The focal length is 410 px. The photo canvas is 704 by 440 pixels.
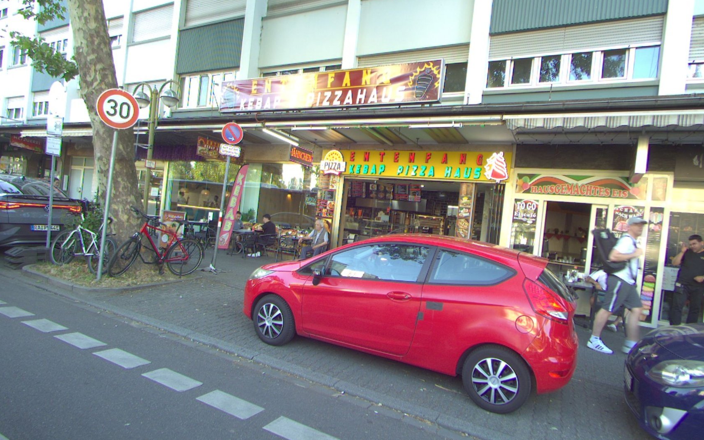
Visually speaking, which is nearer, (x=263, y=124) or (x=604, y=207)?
(x=604, y=207)

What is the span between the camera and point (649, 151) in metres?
6.87

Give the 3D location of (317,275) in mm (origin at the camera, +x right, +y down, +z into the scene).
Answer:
(-363, 565, 4274)

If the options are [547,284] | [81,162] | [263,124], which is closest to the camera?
[547,284]

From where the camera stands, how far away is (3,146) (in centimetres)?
2116

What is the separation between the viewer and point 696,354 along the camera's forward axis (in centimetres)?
318

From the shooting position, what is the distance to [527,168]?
896 cm

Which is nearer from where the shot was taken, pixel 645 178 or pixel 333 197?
pixel 645 178

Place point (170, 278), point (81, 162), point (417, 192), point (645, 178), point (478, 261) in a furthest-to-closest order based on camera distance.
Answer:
point (81, 162) → point (417, 192) → point (645, 178) → point (170, 278) → point (478, 261)

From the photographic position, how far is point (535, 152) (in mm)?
8914

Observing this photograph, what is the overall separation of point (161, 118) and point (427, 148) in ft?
26.1

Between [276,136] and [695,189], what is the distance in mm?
9330

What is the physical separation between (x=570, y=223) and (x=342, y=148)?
7819 millimetres

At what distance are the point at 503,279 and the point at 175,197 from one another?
13.5m

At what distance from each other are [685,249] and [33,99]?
83.8 feet

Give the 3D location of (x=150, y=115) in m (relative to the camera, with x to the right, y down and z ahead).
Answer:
(-5.02, -2.52, 10.12)

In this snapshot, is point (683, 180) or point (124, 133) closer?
point (124, 133)

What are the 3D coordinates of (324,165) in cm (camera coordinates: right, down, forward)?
(-77, -145, 1139)

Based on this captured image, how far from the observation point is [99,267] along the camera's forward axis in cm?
656

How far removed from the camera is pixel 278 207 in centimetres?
1394

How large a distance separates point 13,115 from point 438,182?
23354 millimetres

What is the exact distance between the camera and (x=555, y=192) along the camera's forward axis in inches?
343

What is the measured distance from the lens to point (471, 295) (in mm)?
3810
